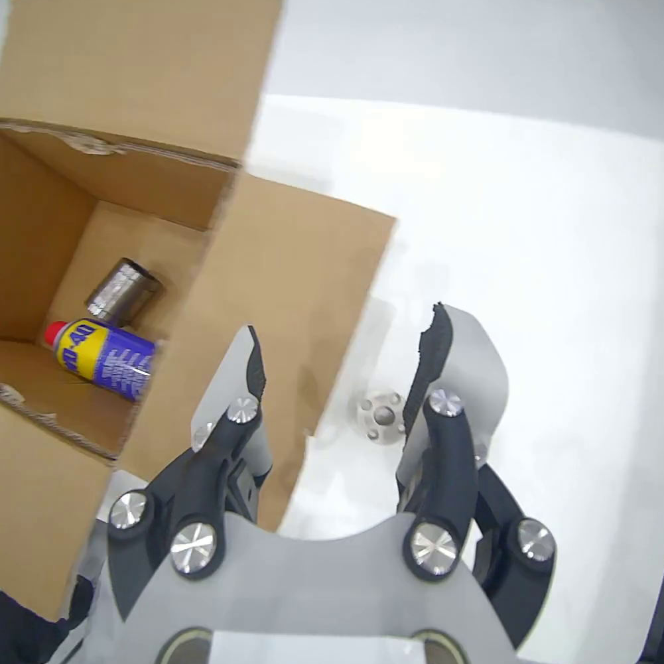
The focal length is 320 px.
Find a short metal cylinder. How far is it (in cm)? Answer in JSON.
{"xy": [123, 291], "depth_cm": 36.1}
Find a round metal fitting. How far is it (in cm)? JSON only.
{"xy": [383, 417], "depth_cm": 33.2}
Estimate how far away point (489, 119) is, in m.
0.383
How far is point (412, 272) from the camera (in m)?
0.369
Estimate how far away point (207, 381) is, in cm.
21.4
